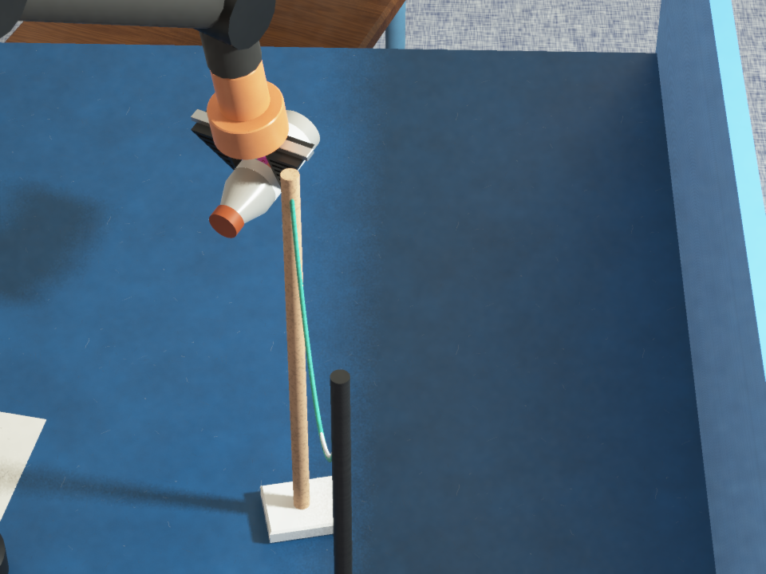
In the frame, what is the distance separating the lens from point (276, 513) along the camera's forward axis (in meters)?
1.910

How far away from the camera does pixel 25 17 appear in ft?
5.231

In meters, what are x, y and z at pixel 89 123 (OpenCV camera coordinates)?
(-0.318, -0.177, 2.332)

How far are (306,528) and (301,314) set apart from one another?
0.796 feet

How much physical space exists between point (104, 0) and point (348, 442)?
1.318 feet

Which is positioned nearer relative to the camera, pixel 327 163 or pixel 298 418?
pixel 298 418

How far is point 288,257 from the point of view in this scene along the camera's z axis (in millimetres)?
1704

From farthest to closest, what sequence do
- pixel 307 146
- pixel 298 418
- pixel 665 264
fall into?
pixel 665 264 → pixel 307 146 → pixel 298 418

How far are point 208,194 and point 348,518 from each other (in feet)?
2.385

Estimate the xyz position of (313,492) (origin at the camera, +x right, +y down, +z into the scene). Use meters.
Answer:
(-0.063, 0.185, 1.928)

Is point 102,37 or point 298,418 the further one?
point 102,37

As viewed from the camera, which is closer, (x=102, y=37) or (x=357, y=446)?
(x=357, y=446)

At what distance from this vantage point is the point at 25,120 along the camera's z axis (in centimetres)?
233.5

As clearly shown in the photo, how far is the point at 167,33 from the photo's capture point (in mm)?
2809

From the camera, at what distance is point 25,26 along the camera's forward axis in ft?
9.252

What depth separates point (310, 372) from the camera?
5.531 ft

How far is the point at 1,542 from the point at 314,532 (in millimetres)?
273

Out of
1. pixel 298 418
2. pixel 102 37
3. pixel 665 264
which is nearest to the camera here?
pixel 298 418

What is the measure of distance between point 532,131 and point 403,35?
0.707 meters

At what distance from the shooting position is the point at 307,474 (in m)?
1.886

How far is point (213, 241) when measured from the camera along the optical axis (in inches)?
86.38

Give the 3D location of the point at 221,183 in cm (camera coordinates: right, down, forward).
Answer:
(-17.0, -10.9, 226.0)

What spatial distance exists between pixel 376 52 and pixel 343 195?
25.0 centimetres
